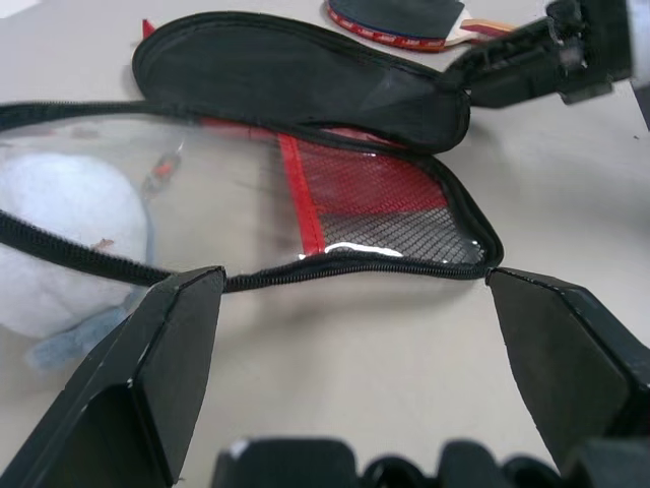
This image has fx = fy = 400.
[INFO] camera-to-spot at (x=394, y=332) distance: 19.4 cm
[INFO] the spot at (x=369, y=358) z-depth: 18.5 cm
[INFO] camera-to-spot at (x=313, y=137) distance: 26.0 cm
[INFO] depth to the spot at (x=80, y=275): 13.7 cm
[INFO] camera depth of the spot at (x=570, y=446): 6.9 cm
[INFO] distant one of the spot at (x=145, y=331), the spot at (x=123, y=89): the spot at (x=123, y=89)
